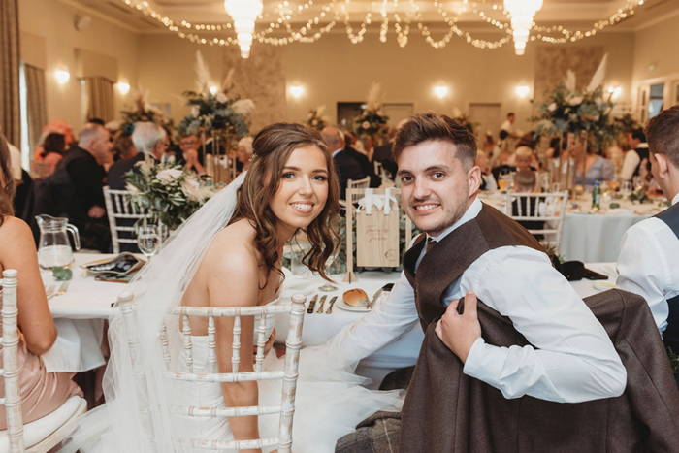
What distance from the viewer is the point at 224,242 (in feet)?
4.98

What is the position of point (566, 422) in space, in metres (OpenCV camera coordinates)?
(0.53, 0.46, 1.26)

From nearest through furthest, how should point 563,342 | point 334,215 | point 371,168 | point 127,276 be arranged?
point 563,342
point 334,215
point 127,276
point 371,168

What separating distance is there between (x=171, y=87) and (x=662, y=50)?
1050cm

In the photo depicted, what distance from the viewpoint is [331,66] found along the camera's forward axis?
1253 centimetres

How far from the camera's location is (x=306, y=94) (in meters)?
12.6

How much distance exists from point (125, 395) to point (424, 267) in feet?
2.71

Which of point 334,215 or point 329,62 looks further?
point 329,62

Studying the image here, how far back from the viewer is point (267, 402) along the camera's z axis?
5.52 feet

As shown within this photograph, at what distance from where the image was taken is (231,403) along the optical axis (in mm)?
1431

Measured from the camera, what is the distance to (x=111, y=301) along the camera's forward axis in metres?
2.09

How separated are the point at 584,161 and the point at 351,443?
16.3ft

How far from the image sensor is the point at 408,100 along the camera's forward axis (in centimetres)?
1253

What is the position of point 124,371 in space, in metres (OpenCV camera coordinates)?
(-0.53, 0.36, 1.33)

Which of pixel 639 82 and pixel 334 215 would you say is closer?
pixel 334 215

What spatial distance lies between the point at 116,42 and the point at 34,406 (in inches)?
442

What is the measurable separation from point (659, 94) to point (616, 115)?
22.5 feet

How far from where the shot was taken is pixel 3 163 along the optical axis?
178cm

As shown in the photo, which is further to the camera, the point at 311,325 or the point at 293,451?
the point at 311,325

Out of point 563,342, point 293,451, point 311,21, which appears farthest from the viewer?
point 311,21

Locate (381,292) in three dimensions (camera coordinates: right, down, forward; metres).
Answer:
(0.17, 0.26, 2.15)

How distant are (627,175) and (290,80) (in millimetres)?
7854

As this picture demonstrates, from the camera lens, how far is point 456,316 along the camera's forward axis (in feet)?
4.09
